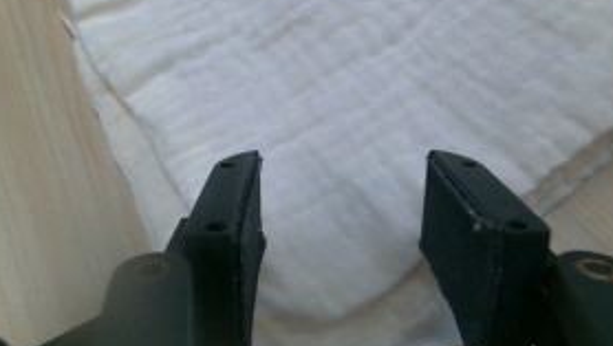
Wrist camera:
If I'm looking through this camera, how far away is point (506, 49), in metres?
Looks like 0.143 m.

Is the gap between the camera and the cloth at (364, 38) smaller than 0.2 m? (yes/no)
yes

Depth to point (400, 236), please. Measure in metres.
Looks like 0.125 m.

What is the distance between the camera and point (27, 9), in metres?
Roughly 0.188 m.

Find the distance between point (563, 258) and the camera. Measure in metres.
It's roughly 0.070 m from the lens.

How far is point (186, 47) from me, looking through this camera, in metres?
It's roughly 0.165 m from the lens.

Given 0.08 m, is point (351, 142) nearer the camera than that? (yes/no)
no

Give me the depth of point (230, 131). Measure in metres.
0.147 m from the camera.

